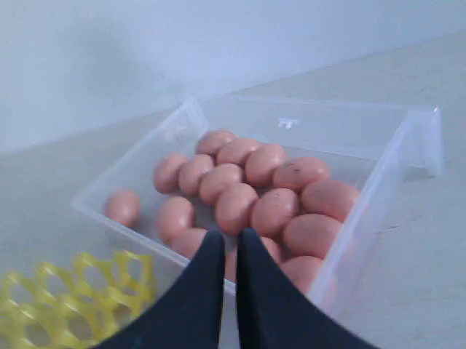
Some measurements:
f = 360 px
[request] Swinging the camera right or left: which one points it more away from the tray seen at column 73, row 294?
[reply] Right
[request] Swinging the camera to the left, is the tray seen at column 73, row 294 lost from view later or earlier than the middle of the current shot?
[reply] Later
